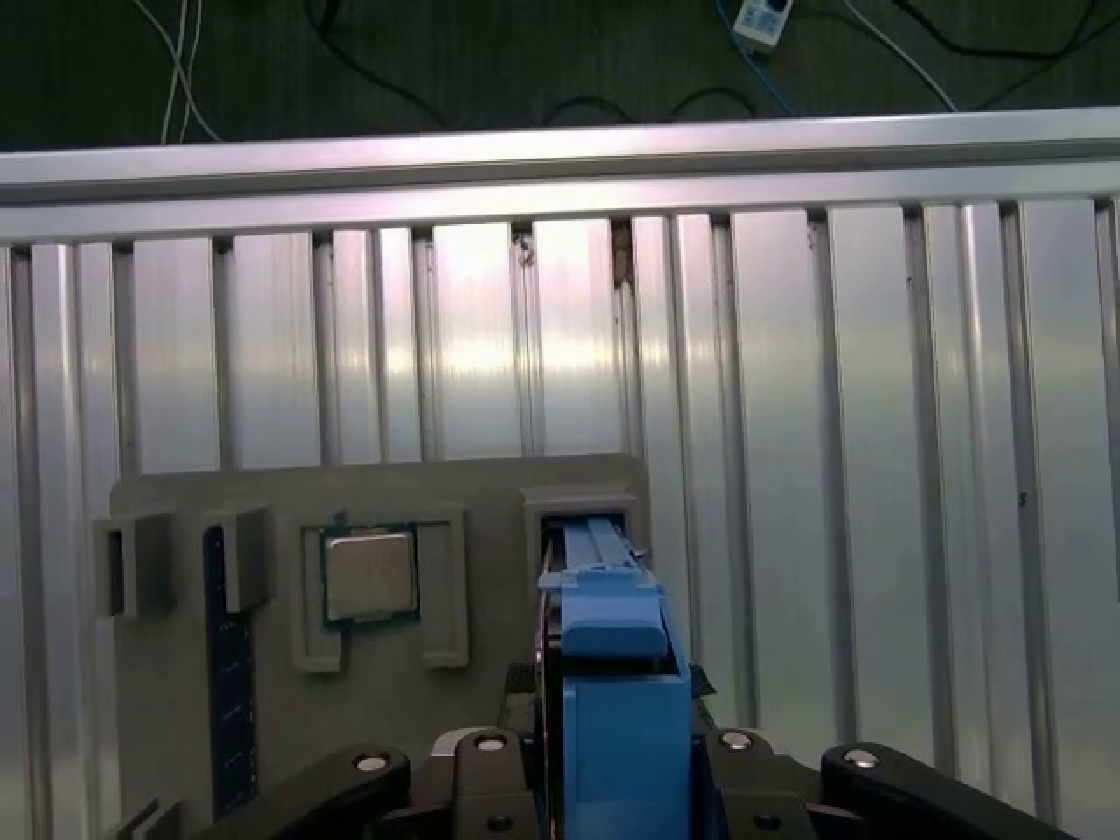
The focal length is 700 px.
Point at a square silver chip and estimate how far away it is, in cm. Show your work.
Position in the image: (368, 569)
Edges: (370, 532), (370, 620)
Apparent size = 620 - 532 = 88 px
True size ~ 3.2 cm
Distance = focal length * true size / apparent size = 700 * 3.2 / 88 = 25.5 cm
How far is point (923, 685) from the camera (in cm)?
27.7
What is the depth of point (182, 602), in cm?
26.2
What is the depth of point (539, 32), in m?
1.123
